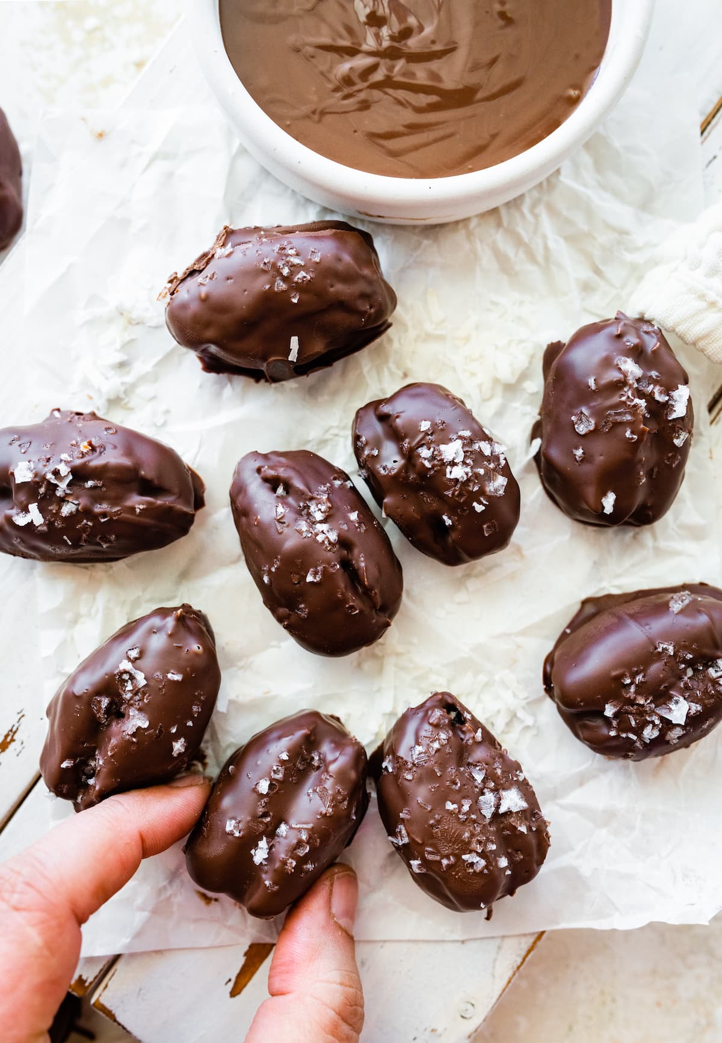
Q: How wide do my fingers need to spread to hold the chocolate covered date at (x=281, y=300) (inches)? Digits only.
A: 1.2
Q: how far away is the chocolate covered date at (x=281, y=300) from the camera in this shot
Measure in inches. Digits only.
A: 9.3
Q: Let me know the length of the chocolate covered date at (x=281, y=300). Measure in inches. Digits only.
A: 1.9
